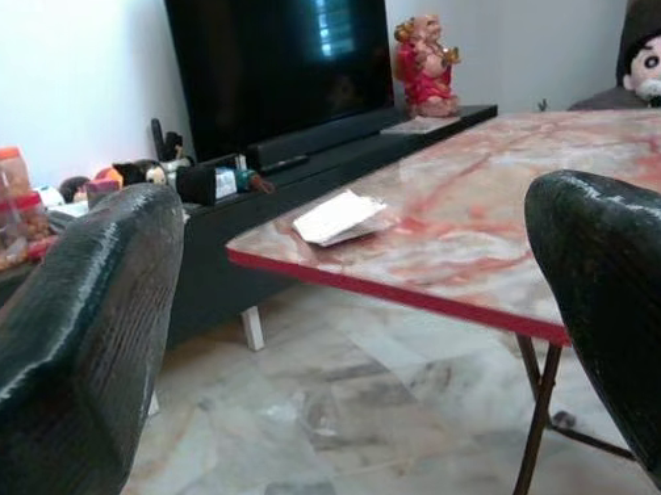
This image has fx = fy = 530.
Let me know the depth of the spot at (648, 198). 7.8 cm
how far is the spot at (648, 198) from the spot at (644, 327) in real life 1.9 cm
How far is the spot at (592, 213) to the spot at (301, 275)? 46.0 cm
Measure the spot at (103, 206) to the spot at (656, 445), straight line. 8.3 cm
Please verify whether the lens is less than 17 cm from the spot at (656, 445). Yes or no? yes
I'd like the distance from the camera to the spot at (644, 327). 7.2 cm
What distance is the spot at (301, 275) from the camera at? 53.6 cm
